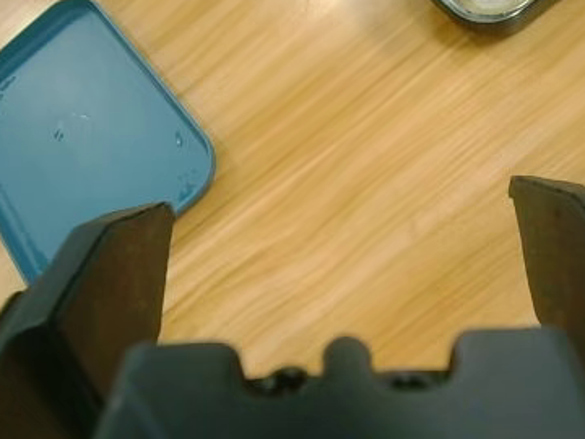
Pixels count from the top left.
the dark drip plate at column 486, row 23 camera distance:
30.3 cm
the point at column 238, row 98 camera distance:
37.7 cm
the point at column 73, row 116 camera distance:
41.7 cm
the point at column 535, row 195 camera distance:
10.7 cm
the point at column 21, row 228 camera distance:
40.1 cm
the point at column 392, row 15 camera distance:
35.6 cm
